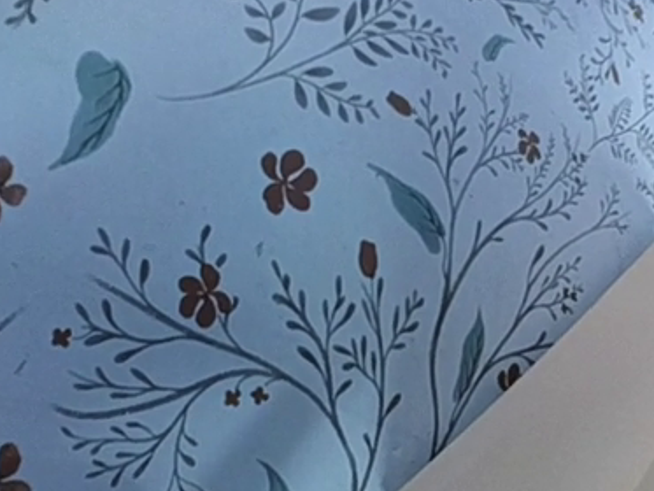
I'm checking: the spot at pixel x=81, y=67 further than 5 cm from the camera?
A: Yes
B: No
A
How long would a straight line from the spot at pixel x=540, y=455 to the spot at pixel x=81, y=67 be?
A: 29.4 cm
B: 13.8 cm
B
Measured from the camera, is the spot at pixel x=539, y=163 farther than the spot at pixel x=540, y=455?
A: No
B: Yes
B
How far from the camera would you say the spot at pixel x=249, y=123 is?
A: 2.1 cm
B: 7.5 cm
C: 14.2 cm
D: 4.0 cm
C
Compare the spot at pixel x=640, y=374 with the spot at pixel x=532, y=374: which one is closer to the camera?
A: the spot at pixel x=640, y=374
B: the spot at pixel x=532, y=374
A
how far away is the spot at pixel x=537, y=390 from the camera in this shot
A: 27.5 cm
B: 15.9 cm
B
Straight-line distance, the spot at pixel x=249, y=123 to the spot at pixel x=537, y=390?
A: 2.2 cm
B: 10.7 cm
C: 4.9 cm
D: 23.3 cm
B
